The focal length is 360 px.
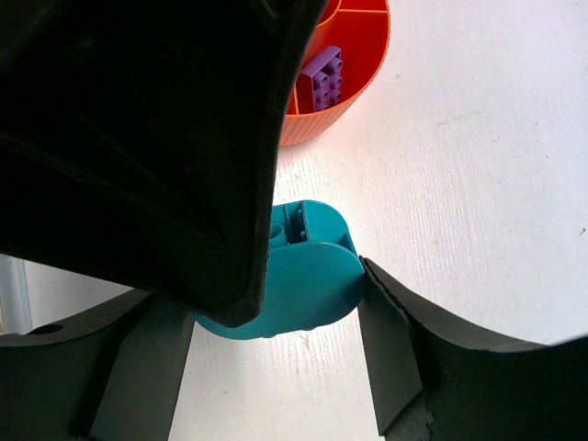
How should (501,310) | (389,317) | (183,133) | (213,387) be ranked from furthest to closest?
1. (501,310)
2. (213,387)
3. (389,317)
4. (183,133)

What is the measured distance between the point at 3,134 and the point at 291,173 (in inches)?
10.89

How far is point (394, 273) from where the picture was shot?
335mm

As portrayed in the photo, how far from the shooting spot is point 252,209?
73mm

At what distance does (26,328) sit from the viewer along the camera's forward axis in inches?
10.69

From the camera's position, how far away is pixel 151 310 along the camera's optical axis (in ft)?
0.31

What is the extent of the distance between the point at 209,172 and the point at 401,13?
1.236 feet

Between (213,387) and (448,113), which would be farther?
(448,113)

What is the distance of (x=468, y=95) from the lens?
36.7 centimetres

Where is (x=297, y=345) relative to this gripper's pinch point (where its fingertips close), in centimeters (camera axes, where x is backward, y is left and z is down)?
(-16.2, -0.9, 8.7)

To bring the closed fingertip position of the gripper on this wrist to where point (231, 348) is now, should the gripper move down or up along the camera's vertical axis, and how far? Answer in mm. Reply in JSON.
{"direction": "down", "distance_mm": 86}

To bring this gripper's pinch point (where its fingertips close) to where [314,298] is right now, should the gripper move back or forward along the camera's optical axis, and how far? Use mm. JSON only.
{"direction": "back", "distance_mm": 21}

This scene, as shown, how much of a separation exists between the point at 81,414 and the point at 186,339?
0.06m

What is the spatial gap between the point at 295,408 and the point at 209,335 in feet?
0.32

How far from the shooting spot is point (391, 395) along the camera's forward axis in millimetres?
97

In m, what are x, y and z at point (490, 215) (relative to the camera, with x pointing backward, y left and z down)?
(-0.361, -0.198, -0.011)

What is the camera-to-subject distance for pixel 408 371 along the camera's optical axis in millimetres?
82

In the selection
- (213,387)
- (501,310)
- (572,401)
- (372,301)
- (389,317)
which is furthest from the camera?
(501,310)

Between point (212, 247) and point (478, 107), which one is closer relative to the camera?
point (212, 247)

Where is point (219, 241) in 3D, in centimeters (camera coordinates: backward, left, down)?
(-8.0, 1.7, 0.3)

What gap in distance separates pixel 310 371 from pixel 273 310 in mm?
207

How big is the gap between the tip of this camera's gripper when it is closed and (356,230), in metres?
0.19

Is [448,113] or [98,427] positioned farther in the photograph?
[448,113]

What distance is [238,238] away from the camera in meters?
0.08

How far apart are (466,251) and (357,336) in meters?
0.14

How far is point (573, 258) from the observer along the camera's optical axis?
1.239 ft

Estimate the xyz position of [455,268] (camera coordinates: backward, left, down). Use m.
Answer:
(-0.348, -0.157, 0.042)
